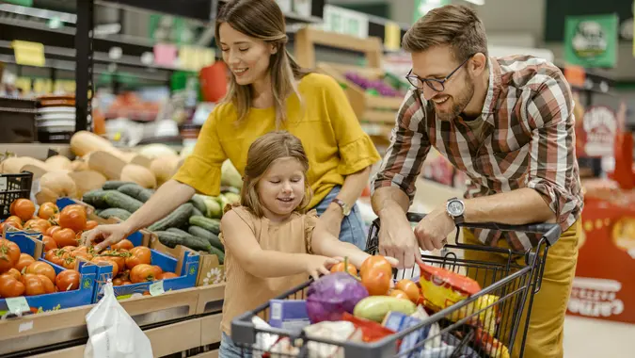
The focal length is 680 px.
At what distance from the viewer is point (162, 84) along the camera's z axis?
18.1 meters

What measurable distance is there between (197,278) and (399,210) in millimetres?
1121

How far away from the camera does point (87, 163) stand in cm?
392

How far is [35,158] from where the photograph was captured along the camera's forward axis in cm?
397

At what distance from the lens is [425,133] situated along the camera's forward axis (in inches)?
92.0

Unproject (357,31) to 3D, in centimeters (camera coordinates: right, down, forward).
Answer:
(46, -171, 794)

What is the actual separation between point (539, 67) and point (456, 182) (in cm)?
507

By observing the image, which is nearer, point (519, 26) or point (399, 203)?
point (399, 203)

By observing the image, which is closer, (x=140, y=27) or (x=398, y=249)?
(x=398, y=249)

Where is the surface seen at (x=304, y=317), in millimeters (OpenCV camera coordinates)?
(-29, 306, 1520)

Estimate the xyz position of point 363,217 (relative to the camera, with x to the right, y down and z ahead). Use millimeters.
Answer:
(293, 242, 4344)

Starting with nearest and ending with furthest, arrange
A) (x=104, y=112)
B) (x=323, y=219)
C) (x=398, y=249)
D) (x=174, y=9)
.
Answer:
1. (x=398, y=249)
2. (x=323, y=219)
3. (x=174, y=9)
4. (x=104, y=112)

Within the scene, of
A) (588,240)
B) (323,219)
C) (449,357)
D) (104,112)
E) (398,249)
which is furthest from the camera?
(104,112)

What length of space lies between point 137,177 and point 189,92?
11.9 ft

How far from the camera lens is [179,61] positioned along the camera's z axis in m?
10.2

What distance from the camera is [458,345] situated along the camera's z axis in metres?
1.53

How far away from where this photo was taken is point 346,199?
8.19ft

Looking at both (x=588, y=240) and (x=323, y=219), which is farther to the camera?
(x=588, y=240)

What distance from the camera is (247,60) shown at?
97.2 inches

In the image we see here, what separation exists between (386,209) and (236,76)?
787 mm

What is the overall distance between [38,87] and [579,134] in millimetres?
9204

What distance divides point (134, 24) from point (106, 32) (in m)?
5.47

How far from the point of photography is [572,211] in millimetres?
2250
